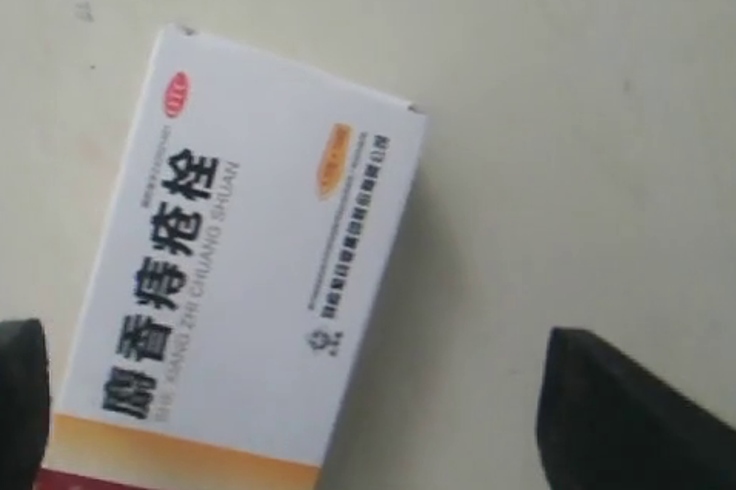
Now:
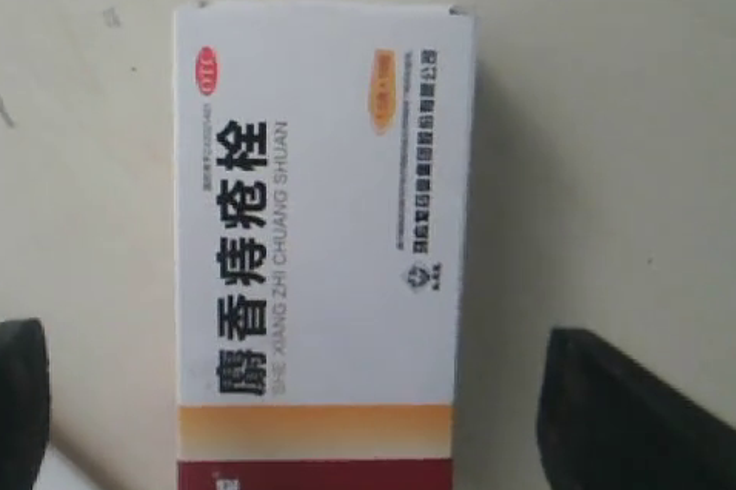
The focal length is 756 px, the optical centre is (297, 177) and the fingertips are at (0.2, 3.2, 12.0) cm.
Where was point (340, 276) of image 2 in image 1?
[249, 322]
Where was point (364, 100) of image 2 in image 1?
[314, 165]
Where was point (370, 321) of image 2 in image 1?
[265, 371]
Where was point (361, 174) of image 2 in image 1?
[293, 231]
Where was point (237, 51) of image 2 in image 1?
[212, 86]
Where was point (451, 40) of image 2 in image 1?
[404, 133]
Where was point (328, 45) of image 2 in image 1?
[295, 106]
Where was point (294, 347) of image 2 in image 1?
[187, 379]
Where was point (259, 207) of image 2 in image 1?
[190, 236]
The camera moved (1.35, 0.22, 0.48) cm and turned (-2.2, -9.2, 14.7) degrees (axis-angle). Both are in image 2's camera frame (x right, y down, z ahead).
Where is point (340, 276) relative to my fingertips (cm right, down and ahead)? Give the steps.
Match in image 1: (249, 322)
Lens distortion: small
With the camera's turn undone = (249, 322) rotated by (2.2, 9.2, -14.7) degrees = (404, 285)
Shift in x = 404 - 340 = 64 px
Pixels from centre = 404 - 297 = 107 px
Depth = (focal length * move right - pixels from centre * move ahead) / shift = (756 * 1.35 - 107 * 0.48) / 64 = (1020.6 - 51.36) / 64 = 969.24 / 64 = 15.1 cm
Right of the camera = (x - centre x) * depth / focal length = (340 - 297) * 15.1 / 756 = 0.9 cm
Down from the camera = (y - centre y) * depth / focal length = (276 - 177) * 15.1 / 756 = 2.0 cm
From the fingertips = (right, down, depth) - fingertips = (0.9, 2.0, 15.1) - (0.2, 3.2, 12.0) = (0.7, -1.2, 3.1) cm
Between the fingers? no
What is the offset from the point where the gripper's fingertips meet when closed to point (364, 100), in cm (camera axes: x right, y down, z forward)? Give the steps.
Match in image 1: (314, 165)
Lens distortion: small
With the camera's turn undone = (314, 165) rotated by (2.2, 9.2, -14.7) degrees = (428, 116)
Shift in x = 428 - 364 = 64 px
Pixels from centre = 428 - 297 = 131 px
Depth = (focal length * move right - pixels from centre * move ahead) / shift = (756 * 1.35 - 131 * 0.48) / 64 = (1020.6 - 62.88) / 64 = 957.72 / 64 = 15.0 cm
Right of the camera = (x - centre x) * depth / focal length = (364 - 297) * 15.0 / 756 = 1.3 cm
Down from the camera = (y - centre y) * depth / focal length = (100 - 177) * 15.0 / 756 = -1.5 cm
From the fingertips = (right, down, depth) - fingertips = (1.3, -1.5, 15.0) - (0.2, 3.2, 12.0) = (1.1, -4.7, 3.0) cm
Between the fingers? no
